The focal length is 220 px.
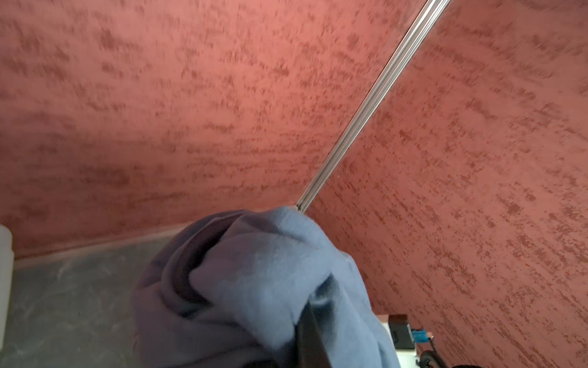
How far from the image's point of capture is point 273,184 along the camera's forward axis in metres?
0.749

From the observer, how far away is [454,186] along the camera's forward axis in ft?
1.893

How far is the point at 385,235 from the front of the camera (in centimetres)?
71.8

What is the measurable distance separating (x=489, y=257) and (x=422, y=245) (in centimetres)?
14.0

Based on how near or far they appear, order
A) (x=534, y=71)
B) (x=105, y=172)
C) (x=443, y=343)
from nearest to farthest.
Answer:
(x=105, y=172), (x=534, y=71), (x=443, y=343)

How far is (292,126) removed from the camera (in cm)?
60.0

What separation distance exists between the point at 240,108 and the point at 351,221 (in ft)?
1.754

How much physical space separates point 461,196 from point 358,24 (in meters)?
0.455

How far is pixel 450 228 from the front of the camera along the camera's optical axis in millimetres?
588

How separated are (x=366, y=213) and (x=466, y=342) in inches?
15.01

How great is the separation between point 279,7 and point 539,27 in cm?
52.0

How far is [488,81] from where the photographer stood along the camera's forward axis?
0.513 metres

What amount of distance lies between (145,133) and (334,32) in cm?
42.3

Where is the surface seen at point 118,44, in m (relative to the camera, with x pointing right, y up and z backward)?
(-0.243, 0.180, -0.293)

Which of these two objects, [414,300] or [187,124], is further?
[414,300]

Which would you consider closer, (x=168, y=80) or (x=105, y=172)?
(x=168, y=80)

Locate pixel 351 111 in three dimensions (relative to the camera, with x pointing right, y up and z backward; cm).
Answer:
(17.9, 21.5, -70.5)

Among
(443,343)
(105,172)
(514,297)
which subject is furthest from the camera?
(443,343)

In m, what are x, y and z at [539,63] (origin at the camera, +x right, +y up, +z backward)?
(0.489, 0.226, -0.458)

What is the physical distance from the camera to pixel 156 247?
558mm

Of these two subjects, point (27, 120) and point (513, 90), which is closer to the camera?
point (27, 120)

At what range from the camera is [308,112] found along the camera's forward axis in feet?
1.965

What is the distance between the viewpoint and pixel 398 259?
69.4cm
